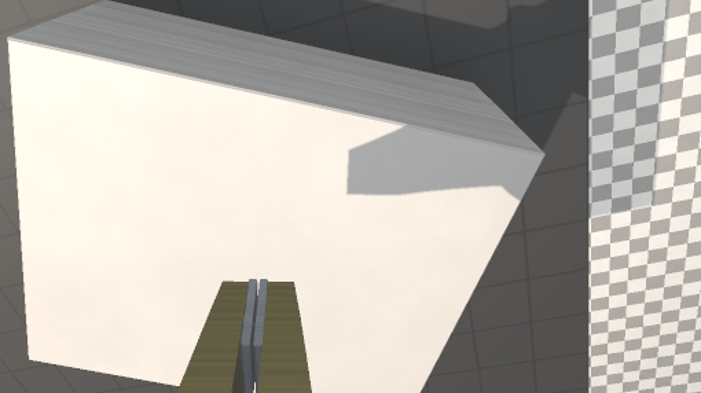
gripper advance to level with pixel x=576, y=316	13.8 centimetres
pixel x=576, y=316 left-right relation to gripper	right
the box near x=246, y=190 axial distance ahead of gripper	5.7 centimetres
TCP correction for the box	0.9 centimetres to the left / 0.3 centimetres up
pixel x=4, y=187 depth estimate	28.3 centimetres
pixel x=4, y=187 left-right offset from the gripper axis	16.6 centimetres to the left
